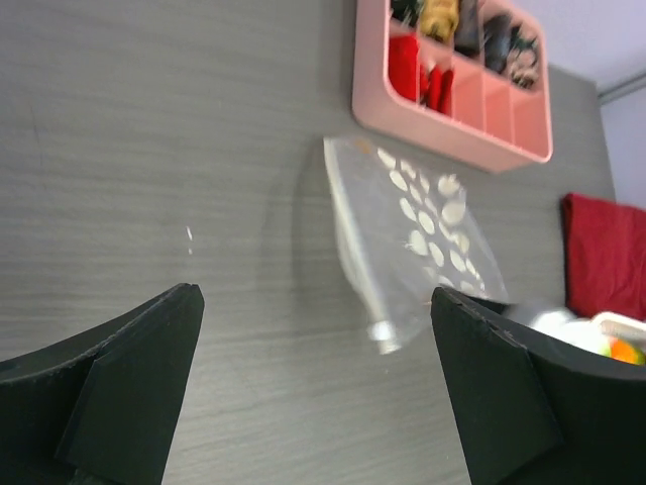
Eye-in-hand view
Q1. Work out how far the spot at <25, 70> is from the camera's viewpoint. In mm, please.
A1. 341 mm.

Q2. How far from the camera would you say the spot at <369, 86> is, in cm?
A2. 46 cm.

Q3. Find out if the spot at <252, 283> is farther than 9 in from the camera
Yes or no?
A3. Yes.

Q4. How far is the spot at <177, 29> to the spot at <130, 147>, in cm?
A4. 14 cm.

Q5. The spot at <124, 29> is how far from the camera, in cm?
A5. 39 cm.

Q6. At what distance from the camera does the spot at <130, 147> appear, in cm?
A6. 37 cm.

